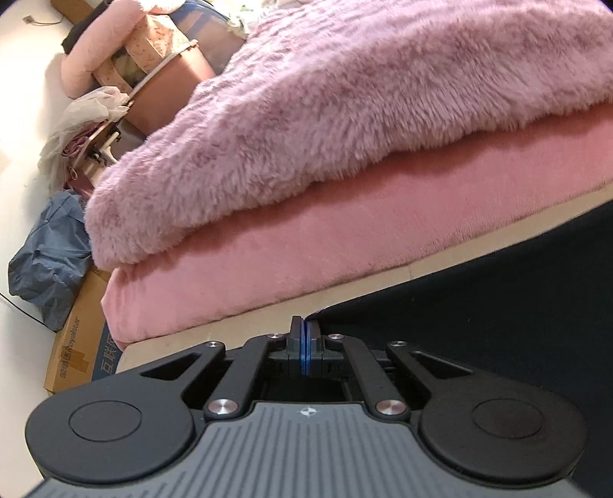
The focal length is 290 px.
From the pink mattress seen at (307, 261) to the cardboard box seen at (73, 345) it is 93.9 cm.
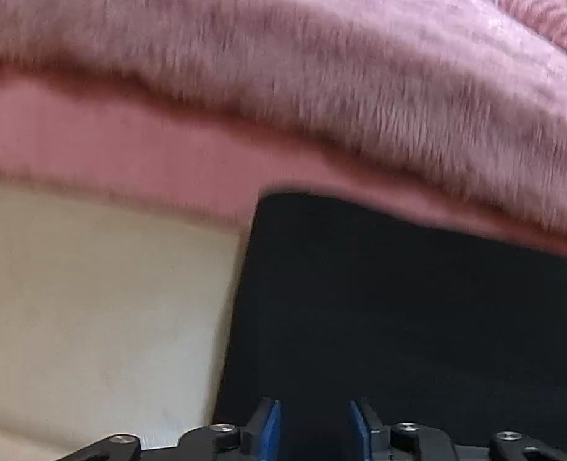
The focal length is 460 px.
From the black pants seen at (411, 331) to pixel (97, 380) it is 14.8 cm.
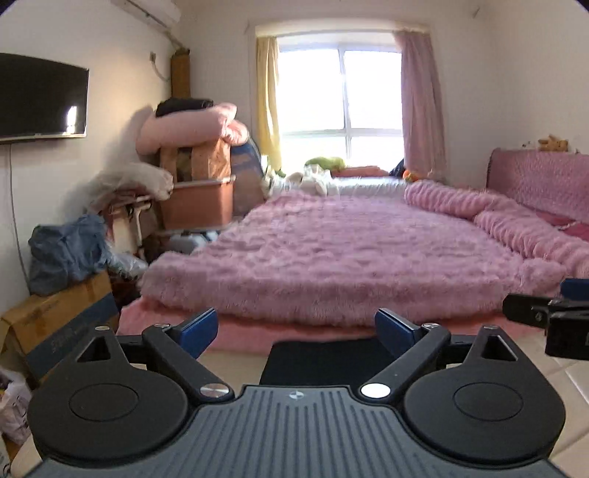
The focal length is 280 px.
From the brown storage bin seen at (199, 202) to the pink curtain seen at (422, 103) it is 204.1 cm.
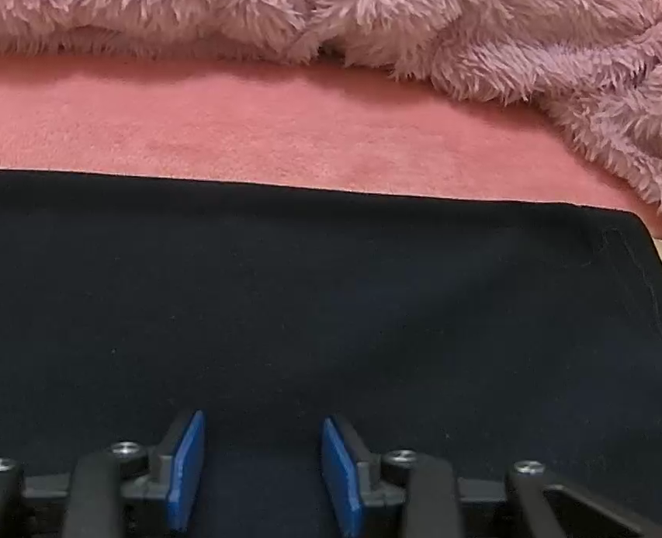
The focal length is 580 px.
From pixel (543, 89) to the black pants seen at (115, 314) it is 26.7 cm.
